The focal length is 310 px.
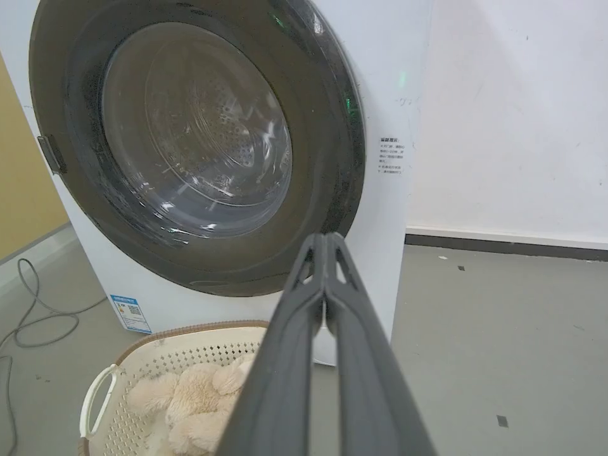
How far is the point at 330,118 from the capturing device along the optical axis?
0.347 metres

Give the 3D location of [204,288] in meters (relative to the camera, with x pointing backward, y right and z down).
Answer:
(-0.548, -0.171, 0.105)

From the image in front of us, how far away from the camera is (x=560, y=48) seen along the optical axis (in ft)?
2.147

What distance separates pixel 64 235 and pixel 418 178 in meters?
1.249

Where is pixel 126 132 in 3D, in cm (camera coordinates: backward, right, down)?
(-50.0, -28.0, -15.2)

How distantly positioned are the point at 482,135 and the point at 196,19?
738 millimetres

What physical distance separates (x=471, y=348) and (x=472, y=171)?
471mm

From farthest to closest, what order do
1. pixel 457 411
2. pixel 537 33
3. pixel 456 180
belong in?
pixel 456 180 → pixel 537 33 → pixel 457 411

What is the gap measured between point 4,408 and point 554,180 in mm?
1399

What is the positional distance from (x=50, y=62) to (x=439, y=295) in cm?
90.8

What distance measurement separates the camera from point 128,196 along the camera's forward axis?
0.522m

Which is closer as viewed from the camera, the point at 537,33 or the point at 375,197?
the point at 375,197

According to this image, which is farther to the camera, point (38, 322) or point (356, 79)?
point (38, 322)

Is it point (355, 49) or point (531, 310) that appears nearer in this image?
point (355, 49)

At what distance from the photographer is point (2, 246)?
0.955 metres

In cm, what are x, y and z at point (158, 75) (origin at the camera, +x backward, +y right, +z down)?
(-44.4, -20.6, -21.5)

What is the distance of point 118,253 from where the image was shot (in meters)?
0.606

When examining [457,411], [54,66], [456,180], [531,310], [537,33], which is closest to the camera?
[54,66]

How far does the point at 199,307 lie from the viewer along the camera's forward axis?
0.627 metres

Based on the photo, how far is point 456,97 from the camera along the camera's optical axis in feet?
2.505

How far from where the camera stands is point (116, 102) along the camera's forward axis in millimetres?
468

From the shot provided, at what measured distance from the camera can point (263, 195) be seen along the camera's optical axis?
1.690 feet

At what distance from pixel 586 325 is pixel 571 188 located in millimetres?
363
